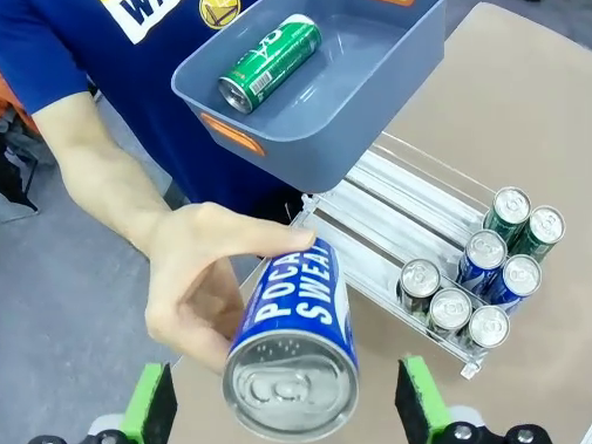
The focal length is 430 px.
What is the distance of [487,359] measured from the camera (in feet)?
1.83

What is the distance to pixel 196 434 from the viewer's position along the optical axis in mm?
606

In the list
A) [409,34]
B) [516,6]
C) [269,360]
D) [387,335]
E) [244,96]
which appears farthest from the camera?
[516,6]

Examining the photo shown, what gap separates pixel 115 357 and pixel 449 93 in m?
1.62

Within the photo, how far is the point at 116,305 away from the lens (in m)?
1.74

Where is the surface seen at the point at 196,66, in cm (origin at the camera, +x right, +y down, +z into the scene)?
(-10.6, -16.7, 42.3)

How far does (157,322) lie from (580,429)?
0.61m

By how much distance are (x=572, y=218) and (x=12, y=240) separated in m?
2.57

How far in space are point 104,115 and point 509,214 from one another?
240.8cm

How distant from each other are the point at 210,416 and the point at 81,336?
4.582ft

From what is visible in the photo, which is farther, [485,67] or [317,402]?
[485,67]

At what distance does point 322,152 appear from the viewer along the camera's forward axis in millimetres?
345

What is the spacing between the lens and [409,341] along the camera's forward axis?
23.51 inches

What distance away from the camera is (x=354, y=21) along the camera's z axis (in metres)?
0.51

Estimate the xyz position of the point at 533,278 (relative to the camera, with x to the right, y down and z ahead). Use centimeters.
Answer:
(29.2, 6.7, 45.8)

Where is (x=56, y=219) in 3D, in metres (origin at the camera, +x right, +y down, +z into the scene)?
(-1.295, -0.021, 2.038)

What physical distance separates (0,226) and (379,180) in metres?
2.41

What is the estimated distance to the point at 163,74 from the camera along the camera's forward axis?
53.4 cm

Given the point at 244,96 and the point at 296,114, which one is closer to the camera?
the point at 244,96

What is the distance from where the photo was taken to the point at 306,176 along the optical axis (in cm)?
37.9

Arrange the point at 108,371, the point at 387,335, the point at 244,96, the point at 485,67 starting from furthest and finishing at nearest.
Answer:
the point at 108,371, the point at 485,67, the point at 387,335, the point at 244,96

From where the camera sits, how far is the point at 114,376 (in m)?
1.60

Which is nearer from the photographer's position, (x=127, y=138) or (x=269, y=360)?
(x=269, y=360)
